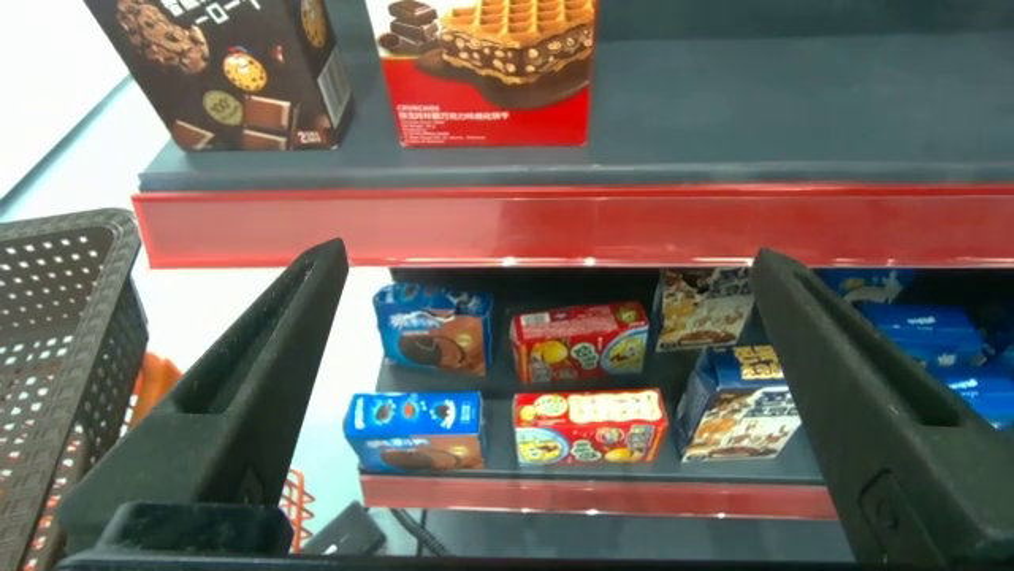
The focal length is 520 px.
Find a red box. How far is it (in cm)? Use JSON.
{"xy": [604, 425], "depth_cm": 50.1}
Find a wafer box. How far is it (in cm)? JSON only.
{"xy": [484, 57], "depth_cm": 23.0}
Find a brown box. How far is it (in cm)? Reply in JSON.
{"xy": [233, 61], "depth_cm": 23.4}
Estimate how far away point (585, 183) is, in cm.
24.9
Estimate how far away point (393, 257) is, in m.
0.266
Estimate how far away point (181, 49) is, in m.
0.232
